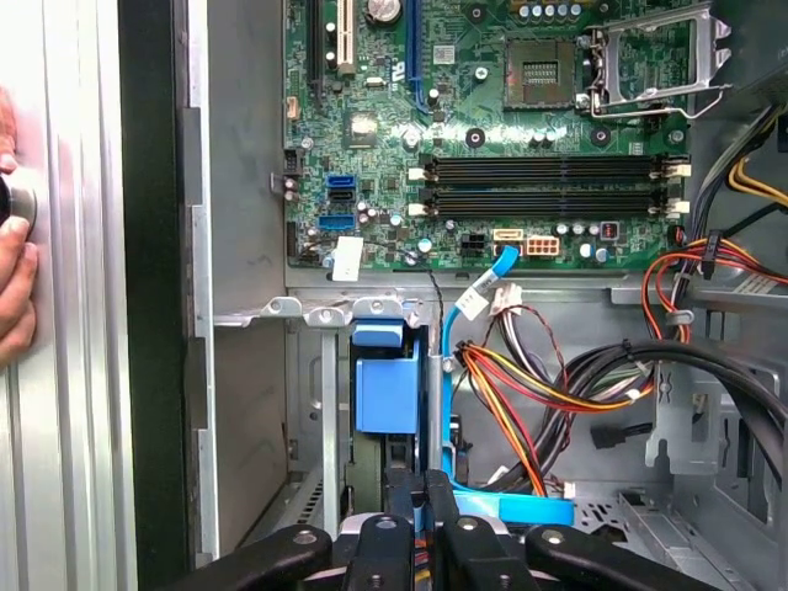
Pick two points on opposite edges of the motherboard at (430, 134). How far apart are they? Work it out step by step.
Actual span ≈ 24.3 cm
Edges: (286, 134), (686, 134)
Apparent span = 686 - 286 = 400 px
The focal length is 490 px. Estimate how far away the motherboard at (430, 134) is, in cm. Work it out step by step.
Depth = focal length × actual span / apparent span = 490 × 24.3 / 400 = 29.8 cm
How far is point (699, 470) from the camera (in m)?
0.257
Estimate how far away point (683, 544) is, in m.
0.267
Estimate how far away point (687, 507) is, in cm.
28.7
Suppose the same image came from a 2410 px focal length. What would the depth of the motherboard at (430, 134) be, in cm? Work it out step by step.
Depth = focal length × actual span / apparent span = 2410 × 24.3 / 400 = 146.4 cm
